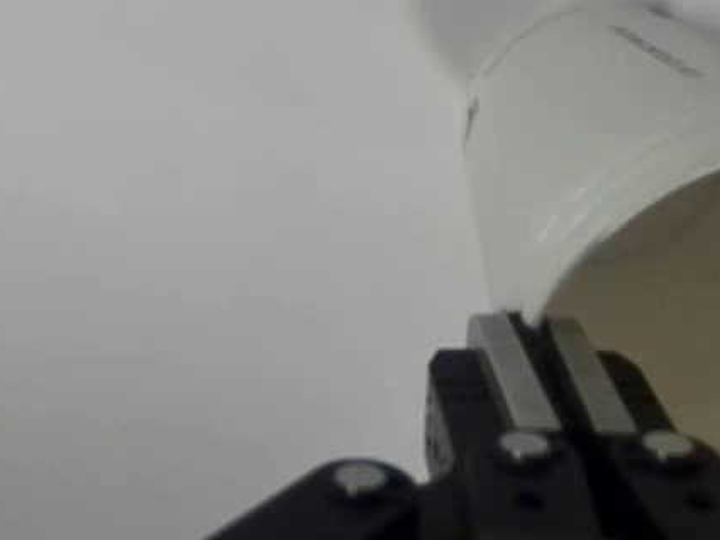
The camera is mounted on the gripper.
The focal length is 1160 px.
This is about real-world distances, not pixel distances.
how far apart the spot at pixel 312,51 and the spot at pixel 439,0
No need to be exact. -> 3cm
Distance of the spot at pixel 312,51 from camera < 15cm? Return a boolean. -> False
How far off is the spot at pixel 426,9 from the spot at pixel 168,137? No need to be exact. -> 7cm
Depth of the spot at pixel 426,9 from the viewer? No need to be exact. -> 26cm
In the actual world, the spot at pixel 68,369 is how far from the spot at pixel 158,422? No need to be exact. -> 3cm
Looking at this photo, is the spot at pixel 158,422 or the spot at pixel 439,0 farther from where the picture was taken? -> The spot at pixel 158,422
Are the camera and the spot at pixel 707,242 less than 17cm apart? Return a boolean. -> False
